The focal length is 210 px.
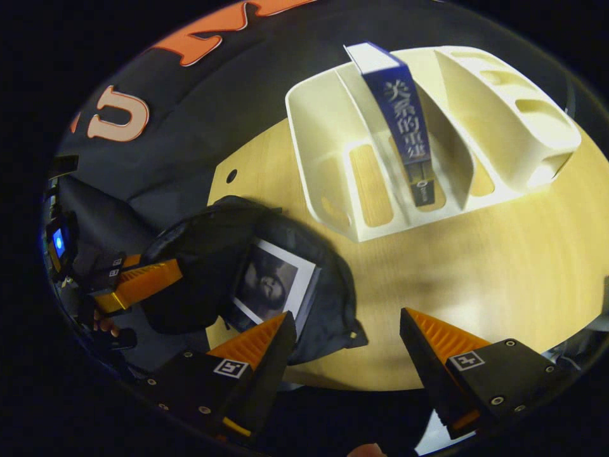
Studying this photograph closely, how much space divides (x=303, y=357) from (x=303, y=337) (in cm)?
4.5

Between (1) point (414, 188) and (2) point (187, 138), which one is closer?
(1) point (414, 188)

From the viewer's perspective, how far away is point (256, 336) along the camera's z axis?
110 millimetres

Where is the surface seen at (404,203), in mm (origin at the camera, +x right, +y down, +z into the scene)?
(142, -42, 266)

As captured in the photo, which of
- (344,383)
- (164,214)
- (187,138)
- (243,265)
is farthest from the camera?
(164,214)

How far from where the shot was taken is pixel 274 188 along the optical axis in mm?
473

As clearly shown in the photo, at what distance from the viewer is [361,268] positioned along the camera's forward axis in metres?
0.281

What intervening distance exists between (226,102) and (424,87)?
1.677ft

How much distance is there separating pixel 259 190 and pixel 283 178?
0.082 meters

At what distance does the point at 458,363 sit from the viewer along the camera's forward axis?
0.049 m

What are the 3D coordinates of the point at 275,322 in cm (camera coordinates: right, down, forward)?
(-2.4, 7.5, 13.2)

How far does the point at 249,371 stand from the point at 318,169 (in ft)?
0.829

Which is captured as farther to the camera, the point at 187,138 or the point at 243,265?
the point at 187,138

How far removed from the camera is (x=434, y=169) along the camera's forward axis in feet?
0.812

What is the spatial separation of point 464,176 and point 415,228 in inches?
4.28

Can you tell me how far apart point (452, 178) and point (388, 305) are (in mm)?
218

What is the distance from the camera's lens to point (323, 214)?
0.733 ft

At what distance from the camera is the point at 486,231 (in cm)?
18.4

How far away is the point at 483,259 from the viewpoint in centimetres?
17.8

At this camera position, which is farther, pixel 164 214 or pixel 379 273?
pixel 164 214

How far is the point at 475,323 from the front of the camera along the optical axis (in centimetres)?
15.7

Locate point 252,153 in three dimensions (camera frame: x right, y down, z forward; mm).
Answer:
(-176, -271, 609)

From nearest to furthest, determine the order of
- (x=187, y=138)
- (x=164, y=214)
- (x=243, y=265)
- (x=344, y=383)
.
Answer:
(x=344, y=383) < (x=243, y=265) < (x=187, y=138) < (x=164, y=214)
